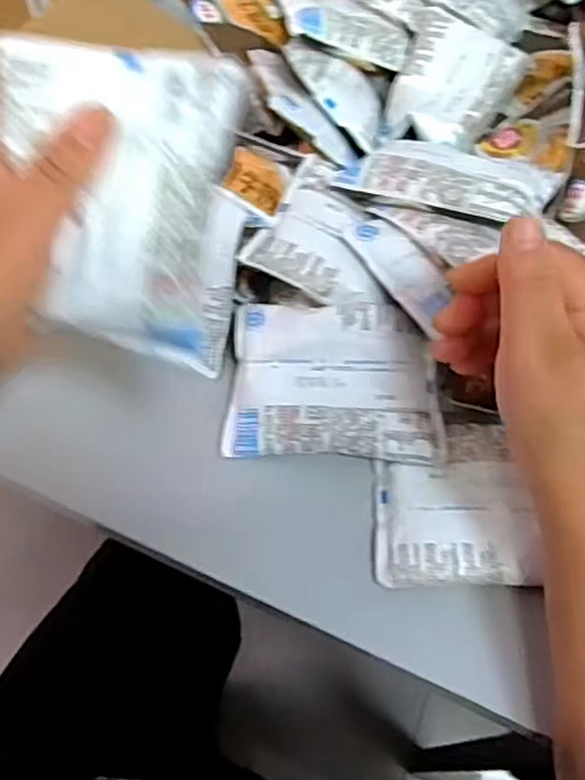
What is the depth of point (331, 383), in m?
0.405
